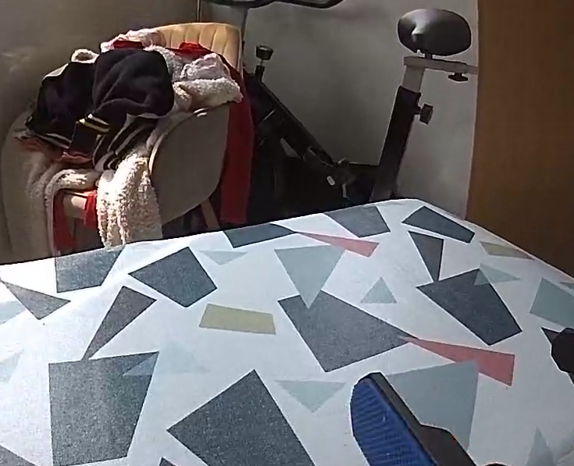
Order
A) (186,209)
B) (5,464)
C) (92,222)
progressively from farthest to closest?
1. (186,209)
2. (92,222)
3. (5,464)

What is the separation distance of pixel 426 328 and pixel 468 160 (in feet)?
3.336

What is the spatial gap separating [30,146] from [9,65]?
275 mm

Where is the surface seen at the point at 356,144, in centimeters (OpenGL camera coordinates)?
(24.5, 29.8, -161.9)

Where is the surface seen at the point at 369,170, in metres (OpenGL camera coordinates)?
(0.234, 0.172, -1.333)

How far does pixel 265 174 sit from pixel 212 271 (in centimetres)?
89.0

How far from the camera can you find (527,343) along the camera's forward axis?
0.501m

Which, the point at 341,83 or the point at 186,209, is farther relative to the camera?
the point at 341,83

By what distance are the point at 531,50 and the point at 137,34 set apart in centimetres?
93.9

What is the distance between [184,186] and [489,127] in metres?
0.691

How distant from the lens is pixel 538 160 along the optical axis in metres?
0.826

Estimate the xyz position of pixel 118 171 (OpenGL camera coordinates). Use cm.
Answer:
(-36.3, 13.7, -99.4)

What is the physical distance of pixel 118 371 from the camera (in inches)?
17.82

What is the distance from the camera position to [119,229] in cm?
97.3

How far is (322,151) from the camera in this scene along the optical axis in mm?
1290

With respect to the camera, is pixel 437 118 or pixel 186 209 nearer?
pixel 186 209

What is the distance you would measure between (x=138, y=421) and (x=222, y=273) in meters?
0.279

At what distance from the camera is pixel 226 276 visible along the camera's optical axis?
63.4 centimetres

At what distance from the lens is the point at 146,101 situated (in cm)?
96.6

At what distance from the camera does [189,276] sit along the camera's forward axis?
0.630m

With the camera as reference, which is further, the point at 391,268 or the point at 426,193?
the point at 426,193

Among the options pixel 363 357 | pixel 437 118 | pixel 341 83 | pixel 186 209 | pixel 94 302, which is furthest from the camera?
pixel 341 83

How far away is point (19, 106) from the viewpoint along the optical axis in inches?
47.26
